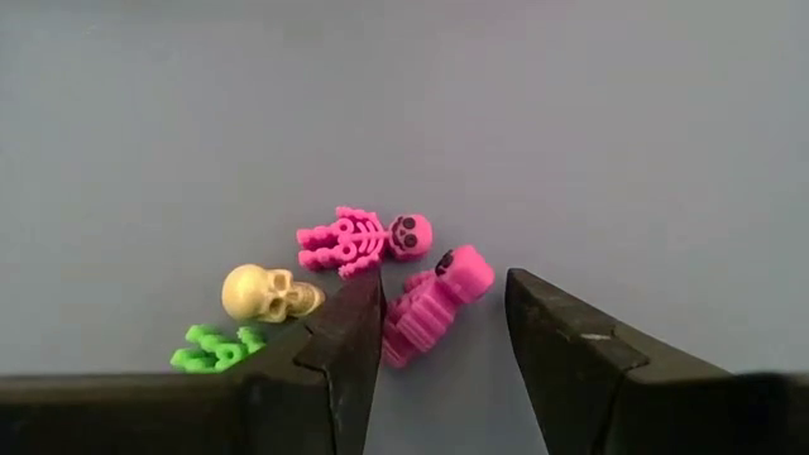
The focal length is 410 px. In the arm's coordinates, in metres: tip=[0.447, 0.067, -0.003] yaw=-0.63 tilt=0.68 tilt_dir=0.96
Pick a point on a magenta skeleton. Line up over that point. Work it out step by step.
Magenta skeleton: pixel (434, 305)
Spot straight below the gripper: (439, 298)
Gap right in the picture ≈ -0.003 m
Gap up in the picture ≈ -0.003 m
Picture right, in the arm's axes = (cos(yaw), sin(yaw)) = (cos(-0.63), sin(-0.63)) = (0.808, -0.589)
Picture up, in the arm's axes = (-sin(yaw), cos(yaw)) = (0.589, 0.808)
Move = gap right × picture right + gap up × picture up = -0.003 × (0.808, -0.589) + (-0.003) × (0.589, 0.808) = (-0.004, -0.001) m
Goal = tip + move = (0.447, 0.067) + (-0.004, -0.001) = (0.443, 0.066) m
Distance to move = √((-0.004)² + (-0.001)²) = 0.004 m
Lined up already (within 0.02 m)? 0.004 < 0.02, so yes
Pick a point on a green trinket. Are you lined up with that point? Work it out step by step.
Green trinket: pixel (218, 350)
Spot straight below the gripper: (439, 298)
Gap right in the picture ≈ -0.054 m
Gap up in the picture ≈ -0.014 m
Picture right, in the arm's axes = (cos(yaw), sin(yaw)) = (cos(-0.63), sin(-0.63)) = (0.808, -0.589)
Picture up, in the arm's axes = (-sin(yaw), cos(yaw)) = (0.589, 0.808)
Move = gap right × picture right + gap up × picture up = -0.054 × (0.808, -0.589) + (-0.014) × (0.589, 0.808) = (-0.052, 0.020) m
Goal = tip + move = (0.447, 0.067) + (-0.052, 0.020) = (0.395, 0.087) m
Distance to move = √((-0.052)² + 0.020²) = 0.056 m
Lined up (within 0.02 m)? 0.056 ≥ 0.02, so no
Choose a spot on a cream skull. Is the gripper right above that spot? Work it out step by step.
Cream skull: pixel (269, 293)
Spot straight below the gripper: (439, 298)
Gap right in the picture ≈ -0.041 m
Gap up in the picture ≈ -0.001 m
Picture right, in the arm's axes = (cos(yaw), sin(yaw)) = (cos(-0.63), sin(-0.63)) = (0.808, -0.589)
Picture up, in the arm's axes = (-sin(yaw), cos(yaw)) = (0.589, 0.808)
Move = gap right × picture right + gap up × picture up = -0.041 × (0.808, -0.589) + (-0.001) × (0.589, 0.808) = (-0.034, 0.023) m
Goal = tip + move = (0.447, 0.067) + (-0.034, 0.023) = (0.413, 0.090) m
Distance to move = √((-0.034)² + 0.023²) = 0.041 m
Lined up (within 0.02 m)? 0.041 ≥ 0.02, so no
